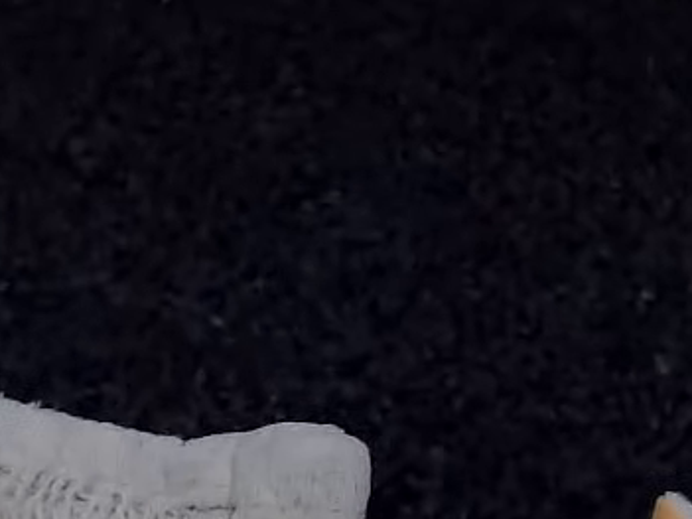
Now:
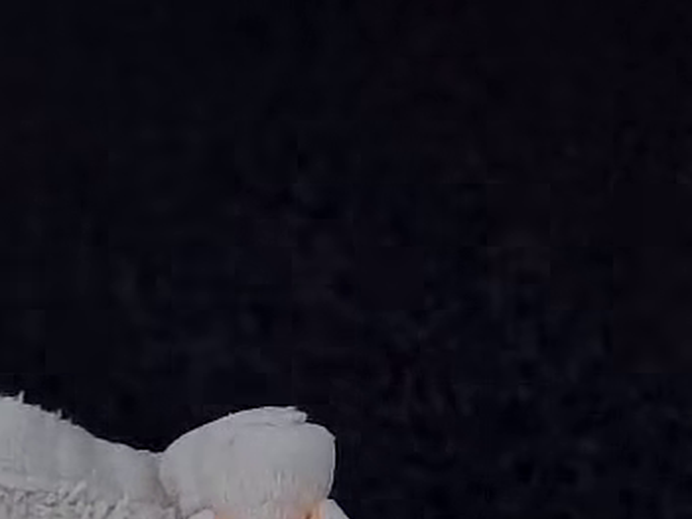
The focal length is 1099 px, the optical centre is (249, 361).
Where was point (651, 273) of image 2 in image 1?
[510, 237]
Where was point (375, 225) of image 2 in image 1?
[162, 189]
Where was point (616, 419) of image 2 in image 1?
[469, 421]
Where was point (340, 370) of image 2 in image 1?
[117, 367]
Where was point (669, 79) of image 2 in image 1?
[530, 7]
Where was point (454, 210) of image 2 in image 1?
[259, 167]
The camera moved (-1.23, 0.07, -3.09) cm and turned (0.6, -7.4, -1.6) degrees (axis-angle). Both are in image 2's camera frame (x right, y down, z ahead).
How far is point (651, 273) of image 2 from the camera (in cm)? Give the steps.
In image 1: (510, 237)
Lens distortion: too large to triangulate
Estimated depth ≈ 15.7 cm
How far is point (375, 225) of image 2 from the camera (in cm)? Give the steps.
In image 1: (162, 189)
Lens distortion: small
Without the rotation = (162, 189) rotated by (-0.6, 7.4, 1.6) degrees = (309, 201)
Shift in x = 309 - 375 = -66 px
Pixels from centre = 309 - 249 = 60 px
Depth = (focal length · move right - pixels from centre · move ahead) / shift = (1099 · (-1.23) - 60 · (-3.09)) / (-66) = (-1351.77 - (-185.4)) / (-66) = -1166.37 / (-66) = 17.7 cm
